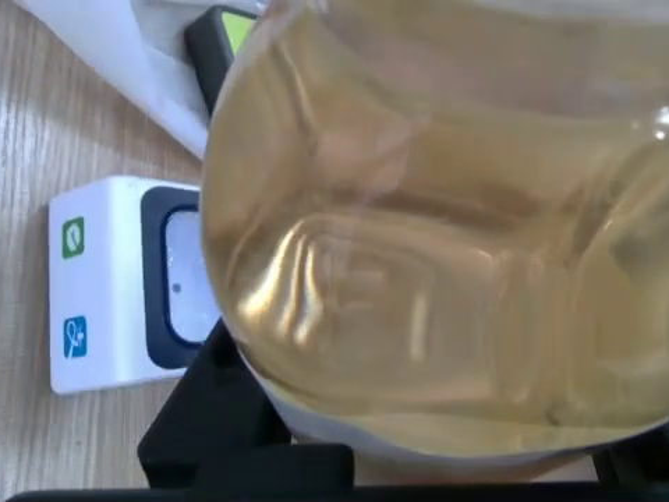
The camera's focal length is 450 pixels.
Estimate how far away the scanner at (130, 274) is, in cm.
19.4
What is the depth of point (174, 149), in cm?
28.7
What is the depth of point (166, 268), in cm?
20.3
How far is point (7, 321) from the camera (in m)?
0.196
